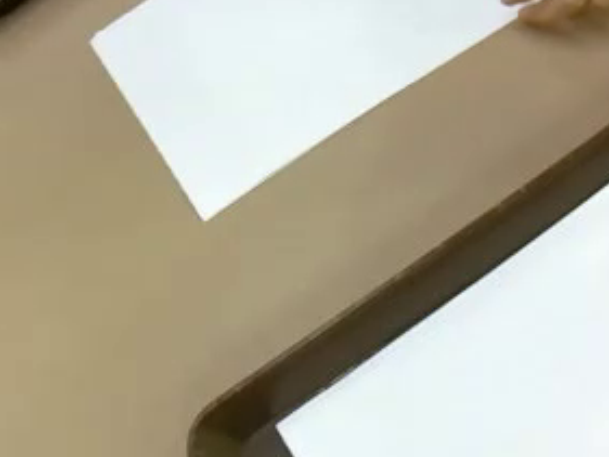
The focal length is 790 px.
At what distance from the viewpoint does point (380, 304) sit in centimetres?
41.7

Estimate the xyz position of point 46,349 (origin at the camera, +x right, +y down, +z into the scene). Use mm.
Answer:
(-169, 78, 492)

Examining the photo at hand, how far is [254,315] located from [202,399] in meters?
0.059

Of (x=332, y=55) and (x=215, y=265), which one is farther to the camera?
(x=332, y=55)

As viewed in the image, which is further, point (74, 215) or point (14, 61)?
point (14, 61)

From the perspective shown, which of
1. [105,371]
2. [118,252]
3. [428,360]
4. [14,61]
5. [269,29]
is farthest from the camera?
[14,61]

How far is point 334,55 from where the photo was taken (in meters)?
0.531

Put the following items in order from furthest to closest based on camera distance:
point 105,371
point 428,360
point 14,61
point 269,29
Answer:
1. point 14,61
2. point 269,29
3. point 105,371
4. point 428,360

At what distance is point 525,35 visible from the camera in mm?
497

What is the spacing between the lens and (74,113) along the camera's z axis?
0.576 metres

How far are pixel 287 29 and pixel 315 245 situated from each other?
174 millimetres

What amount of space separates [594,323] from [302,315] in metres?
0.167

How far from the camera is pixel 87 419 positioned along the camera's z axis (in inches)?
18.20

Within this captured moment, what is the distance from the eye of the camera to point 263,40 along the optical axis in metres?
0.555

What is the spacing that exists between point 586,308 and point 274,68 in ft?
0.875

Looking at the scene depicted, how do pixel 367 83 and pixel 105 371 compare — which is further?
pixel 367 83

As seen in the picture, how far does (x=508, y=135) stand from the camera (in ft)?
1.541

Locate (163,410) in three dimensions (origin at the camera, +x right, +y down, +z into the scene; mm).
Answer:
(-83, 108, 452)

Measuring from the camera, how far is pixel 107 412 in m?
0.461

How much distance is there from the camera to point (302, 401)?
0.423 meters

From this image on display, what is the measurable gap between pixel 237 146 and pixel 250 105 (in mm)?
33

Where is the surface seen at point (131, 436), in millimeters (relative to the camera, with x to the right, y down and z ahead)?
(-103, 124, 450)

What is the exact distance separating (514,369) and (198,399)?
0.182m
